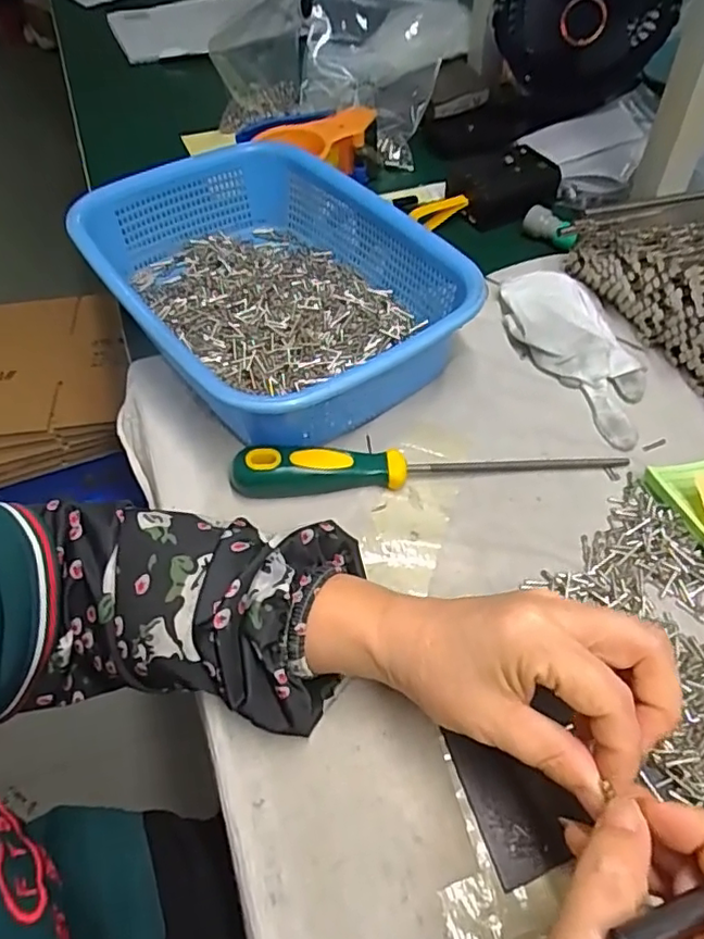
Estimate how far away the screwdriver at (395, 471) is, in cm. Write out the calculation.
Edges: (231, 466), (624, 466)
Physical size across the line of sight ≈ 24.5 cm
Size in the image = 624 - 231 = 393 px
Focal length ≈ 630 px
Depth = focal length * physical size / size in the image = 630 * 24.5 / 393 = 39.3 cm
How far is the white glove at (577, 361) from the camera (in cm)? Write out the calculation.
Edges: (499, 292), (638, 439)
Physical size across the line of sight ≈ 15.0 cm
Size in the image = sqrt((638 - 499)^2 + (439 - 292)^2) = 202 px
Depth = focal length * physical size / size in the image = 630 * 15.0 / 202 = 46.8 cm
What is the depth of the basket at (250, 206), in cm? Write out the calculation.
Edges: (181, 158), (397, 403)
Physical size across the line of sight ≈ 24.5 cm
Size in the image = sqrt((397 - 181)^2 + (403 - 158)^2) = 327 px
Depth = focal length * physical size / size in the image = 630 * 24.5 / 327 = 47.2 cm
